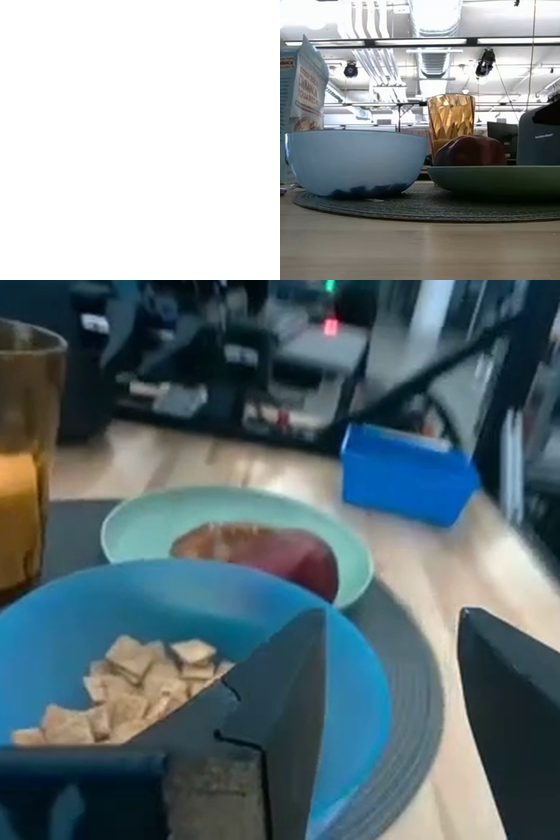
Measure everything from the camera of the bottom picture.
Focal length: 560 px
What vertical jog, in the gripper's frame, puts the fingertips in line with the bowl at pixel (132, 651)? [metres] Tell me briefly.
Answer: Offset is 0.105 meters down.
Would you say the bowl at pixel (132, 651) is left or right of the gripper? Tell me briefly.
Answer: Left, as far as I can tell.
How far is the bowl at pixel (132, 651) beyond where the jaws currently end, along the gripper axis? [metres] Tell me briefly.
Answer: Roughly 0.161 meters.
